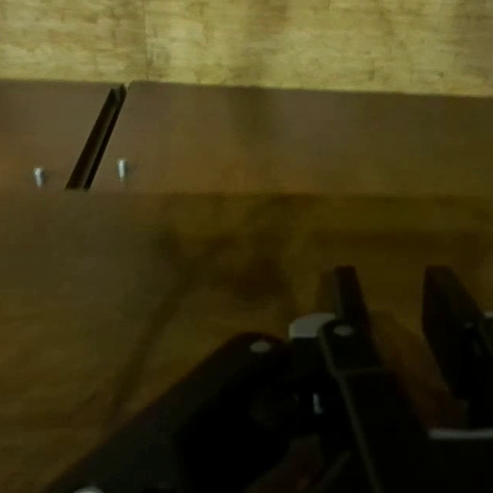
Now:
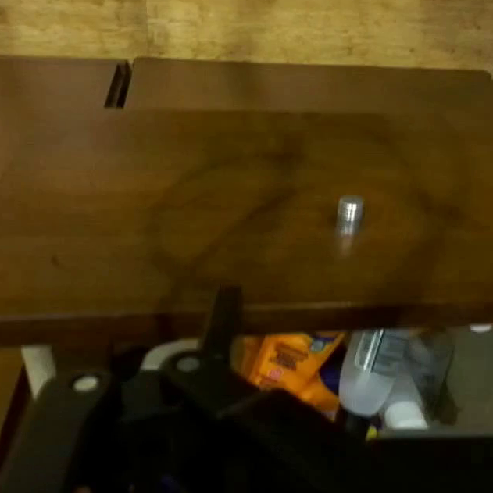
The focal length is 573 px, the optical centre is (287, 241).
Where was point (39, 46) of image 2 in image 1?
[27, 67]
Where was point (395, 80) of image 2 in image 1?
[422, 108]
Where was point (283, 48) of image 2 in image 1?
[297, 71]
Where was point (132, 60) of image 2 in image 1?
[128, 84]
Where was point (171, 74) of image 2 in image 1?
[170, 101]
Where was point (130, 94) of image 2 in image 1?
[121, 124]
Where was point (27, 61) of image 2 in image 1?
[12, 84]
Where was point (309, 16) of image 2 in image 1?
[327, 36]
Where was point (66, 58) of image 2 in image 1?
[56, 81]
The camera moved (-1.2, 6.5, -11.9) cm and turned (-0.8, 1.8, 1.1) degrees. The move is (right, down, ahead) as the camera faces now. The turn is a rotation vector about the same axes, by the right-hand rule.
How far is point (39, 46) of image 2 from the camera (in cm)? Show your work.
Match in image 1: (27, 67)
Lens distortion: small
Without the rotation = (27, 67) rotated by (0.8, -1.8, -1.1) degrees = (0, 61)
Disparity in x = 0 - 39 = -39 px
Pixels from centre = 0 - 287 = -287 px
Depth = (focal length × move right - pixels from centre × move ahead) / disparity = (573 × (-1.2) - (-287) × (-11.9)) / (-39) = (-687.6 - 3415.3) / (-39) = -4102.9 / (-39) = 105.2 cm
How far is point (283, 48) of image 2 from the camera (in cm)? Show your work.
Match in image 1: (297, 71)
Lens distortion: small
Without the rotation = (297, 71) rotated by (0.8, -1.8, -1.1) degrees = (276, 62)
Disparity in y = 62 - 48 = 14 px
Pixels from centre = 62 - 241 = -179 px
Depth = (focal length × move down - pixels from centre × move ahead) / disparity = (573 × 6.5 - (-179) × (-11.9)) / 14 = (3724.5 - 2130.1) / 14 = 1594.4 / 14 = 113.9 cm
